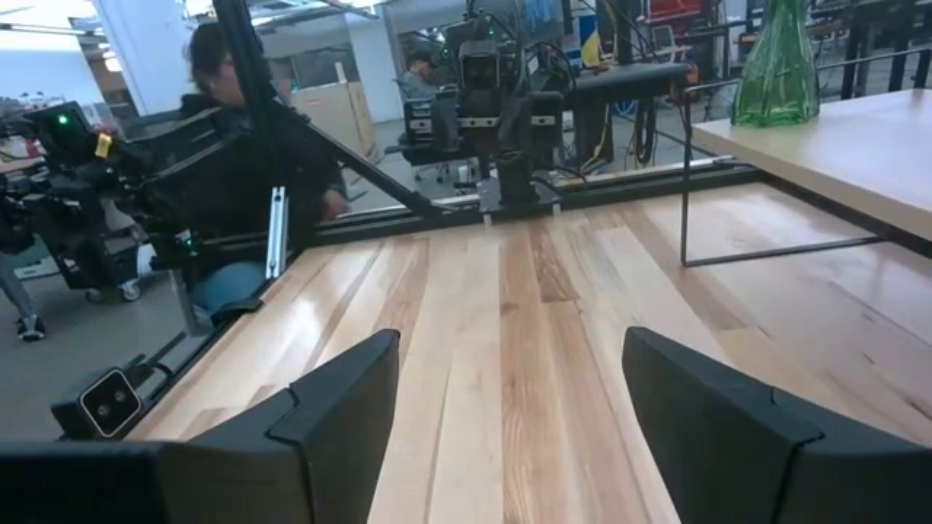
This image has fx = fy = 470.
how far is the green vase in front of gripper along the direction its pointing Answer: approx. 30.6 centimeters
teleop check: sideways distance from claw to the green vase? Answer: 23.7 centimeters to the right
